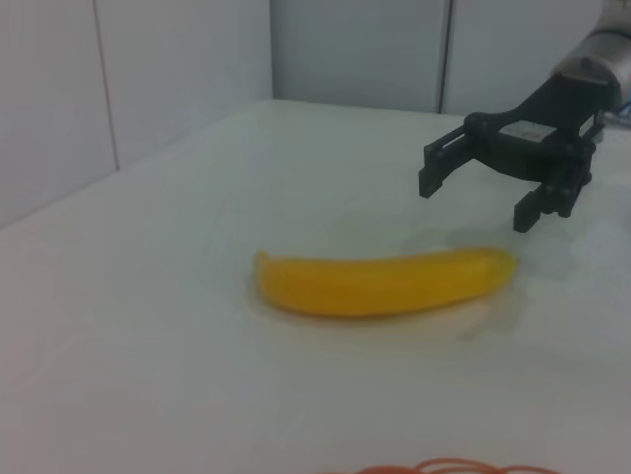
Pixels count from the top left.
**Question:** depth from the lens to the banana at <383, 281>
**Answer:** Approx. 46.4 centimetres

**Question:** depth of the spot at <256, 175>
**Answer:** Approx. 72.8 centimetres

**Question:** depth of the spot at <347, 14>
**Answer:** Approx. 97.8 centimetres

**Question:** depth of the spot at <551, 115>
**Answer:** Approx. 51.3 centimetres

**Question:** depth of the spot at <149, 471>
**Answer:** Approx. 34.2 centimetres

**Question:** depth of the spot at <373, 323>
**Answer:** Approx. 46.2 centimetres

